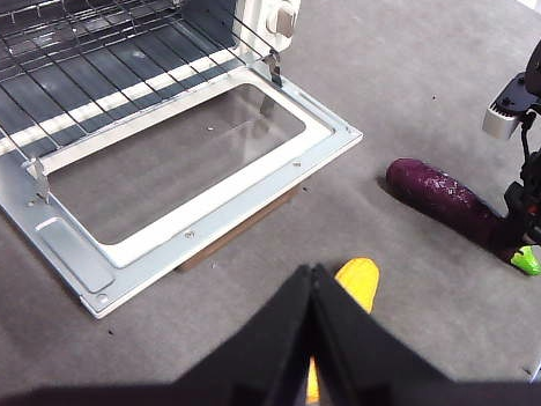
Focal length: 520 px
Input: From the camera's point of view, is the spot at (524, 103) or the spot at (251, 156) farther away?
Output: The spot at (251, 156)
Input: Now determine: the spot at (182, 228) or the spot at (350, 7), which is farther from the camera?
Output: The spot at (350, 7)
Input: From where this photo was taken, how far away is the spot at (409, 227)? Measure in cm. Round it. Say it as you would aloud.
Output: Fifty centimetres
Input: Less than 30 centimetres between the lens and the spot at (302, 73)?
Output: No
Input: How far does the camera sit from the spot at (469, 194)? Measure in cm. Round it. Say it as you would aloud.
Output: Forty-nine centimetres
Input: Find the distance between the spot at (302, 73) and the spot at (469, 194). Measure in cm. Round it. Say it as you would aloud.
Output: Twenty-five centimetres
